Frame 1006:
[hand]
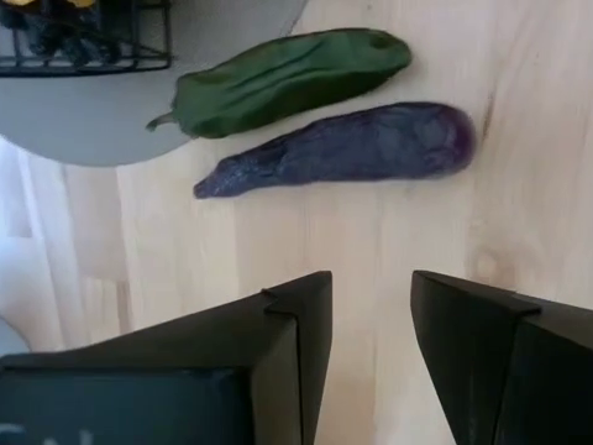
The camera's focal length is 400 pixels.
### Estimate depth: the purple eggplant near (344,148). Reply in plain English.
It's about 7.0 inches away.

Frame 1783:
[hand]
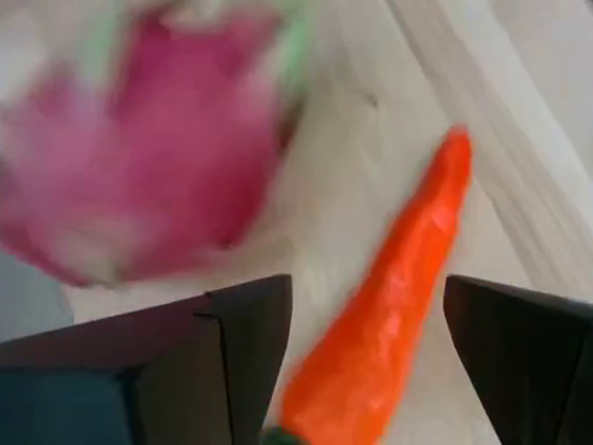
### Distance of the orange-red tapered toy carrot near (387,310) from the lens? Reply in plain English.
It's roughly 6.5 inches from the lens.

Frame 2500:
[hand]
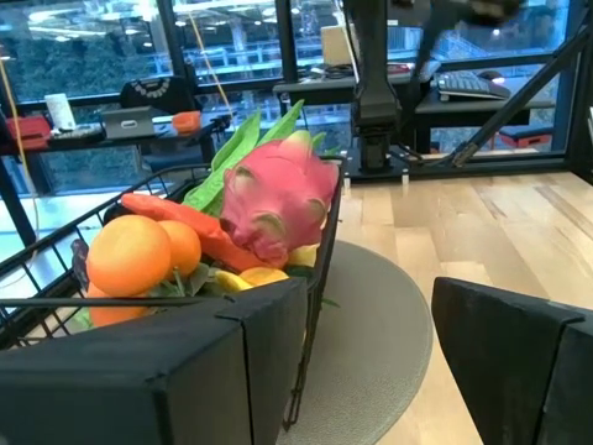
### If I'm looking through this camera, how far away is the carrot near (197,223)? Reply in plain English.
Roughly 11.4 inches.

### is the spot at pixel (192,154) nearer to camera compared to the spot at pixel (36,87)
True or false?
true

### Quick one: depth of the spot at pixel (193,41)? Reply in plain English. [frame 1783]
Depth: 5.3 inches.

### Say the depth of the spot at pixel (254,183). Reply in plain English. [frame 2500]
11.4 inches from the camera.

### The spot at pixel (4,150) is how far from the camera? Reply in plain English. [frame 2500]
It's roughly 86.0 inches from the lens.

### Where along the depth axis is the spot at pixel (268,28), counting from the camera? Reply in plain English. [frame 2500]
132.2 inches, roughly.

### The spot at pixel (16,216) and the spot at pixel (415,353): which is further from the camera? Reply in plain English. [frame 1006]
The spot at pixel (16,216), I'd say.

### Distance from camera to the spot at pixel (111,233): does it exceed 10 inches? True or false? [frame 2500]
false

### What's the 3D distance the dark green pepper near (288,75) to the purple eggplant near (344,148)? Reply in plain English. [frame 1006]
Straight line: 1.7 inches.

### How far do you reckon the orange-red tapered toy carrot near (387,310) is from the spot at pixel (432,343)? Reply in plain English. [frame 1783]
It's about 1.0 inches.

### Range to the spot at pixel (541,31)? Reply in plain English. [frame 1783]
Close to 7.5 inches.

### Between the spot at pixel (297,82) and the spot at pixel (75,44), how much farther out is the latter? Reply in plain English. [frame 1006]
The gap is 1.3 inches.

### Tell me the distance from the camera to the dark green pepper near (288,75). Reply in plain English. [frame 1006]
The camera is 7.3 inches from the dark green pepper near (288,75).

